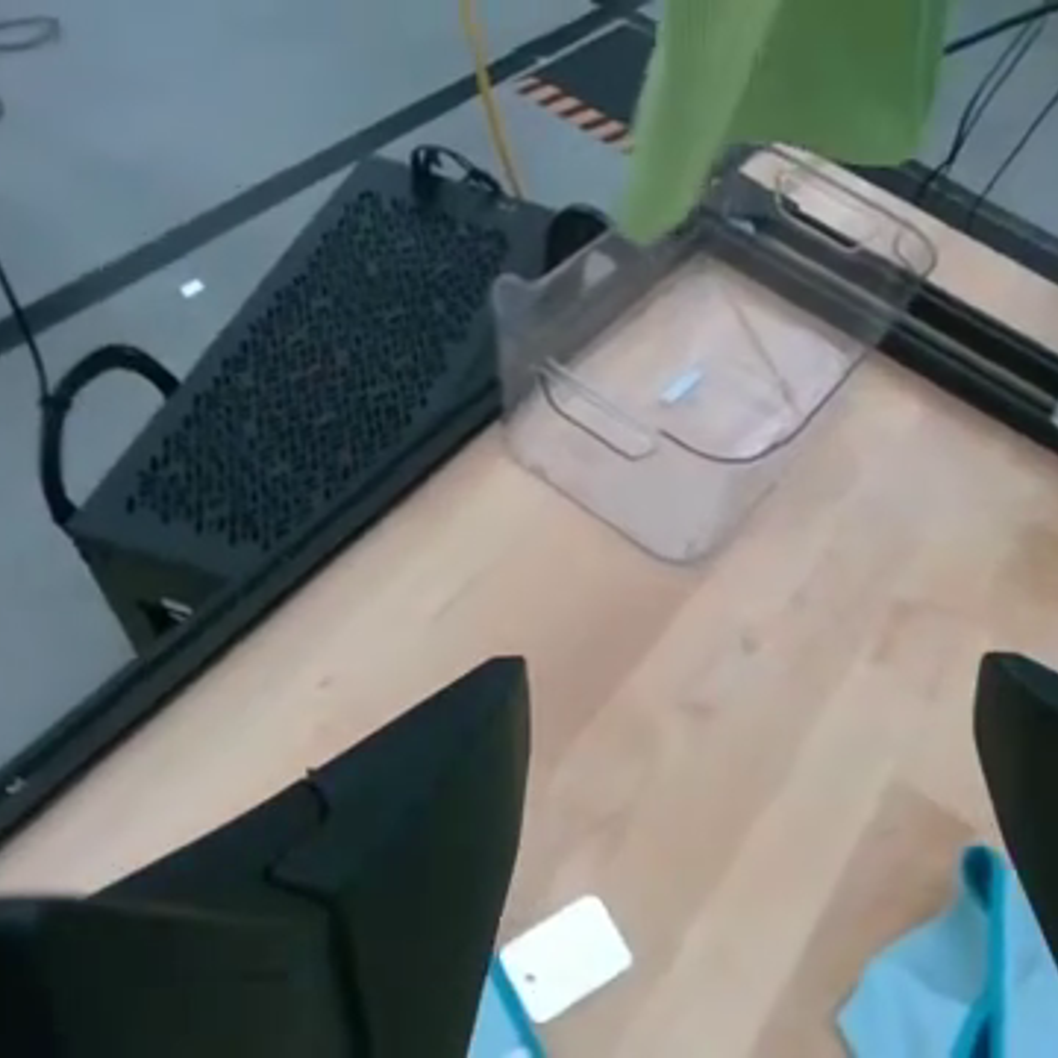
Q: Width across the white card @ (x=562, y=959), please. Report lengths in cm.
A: approximately 3.4 cm
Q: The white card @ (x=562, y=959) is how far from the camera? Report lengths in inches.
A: approximately 16.0 in
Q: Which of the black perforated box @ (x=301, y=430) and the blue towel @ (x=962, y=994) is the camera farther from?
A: the black perforated box
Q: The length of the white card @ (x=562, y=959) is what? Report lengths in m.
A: approximately 0.049 m
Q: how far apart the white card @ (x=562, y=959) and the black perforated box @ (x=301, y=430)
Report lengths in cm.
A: approximately 62.5 cm
